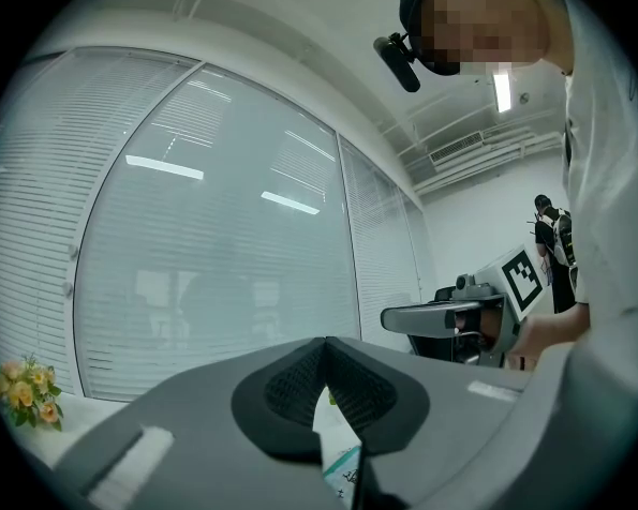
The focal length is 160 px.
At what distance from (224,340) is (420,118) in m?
3.185

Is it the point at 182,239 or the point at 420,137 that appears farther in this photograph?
the point at 420,137

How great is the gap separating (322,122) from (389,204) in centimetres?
95.5

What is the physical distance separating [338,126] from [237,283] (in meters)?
1.471

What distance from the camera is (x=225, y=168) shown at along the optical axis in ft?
1.719

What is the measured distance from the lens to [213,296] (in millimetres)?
427

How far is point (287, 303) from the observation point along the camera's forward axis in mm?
577

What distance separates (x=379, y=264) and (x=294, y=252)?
25.41 inches

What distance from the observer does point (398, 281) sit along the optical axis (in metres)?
1.179

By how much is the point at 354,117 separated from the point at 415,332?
226.1 cm

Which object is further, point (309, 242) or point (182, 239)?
point (309, 242)

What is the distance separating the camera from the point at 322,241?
0.757 meters

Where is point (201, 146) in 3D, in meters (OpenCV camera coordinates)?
(-0.450, -0.410, 0.467)

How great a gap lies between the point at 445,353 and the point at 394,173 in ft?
7.427

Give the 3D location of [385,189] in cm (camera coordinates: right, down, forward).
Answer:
(67.9, -68.4, 151.3)

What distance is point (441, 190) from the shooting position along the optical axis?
2.406 meters

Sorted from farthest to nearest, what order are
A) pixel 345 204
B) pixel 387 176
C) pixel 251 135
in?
pixel 387 176
pixel 345 204
pixel 251 135

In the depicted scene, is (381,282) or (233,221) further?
(381,282)

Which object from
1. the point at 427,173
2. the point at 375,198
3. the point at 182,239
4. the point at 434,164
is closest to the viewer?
the point at 182,239

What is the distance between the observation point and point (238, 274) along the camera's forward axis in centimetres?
49.0

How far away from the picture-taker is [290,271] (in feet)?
2.022

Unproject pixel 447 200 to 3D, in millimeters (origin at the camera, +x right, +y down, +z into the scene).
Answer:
(2271, -975, 2296)

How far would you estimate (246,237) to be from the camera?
1.747 feet
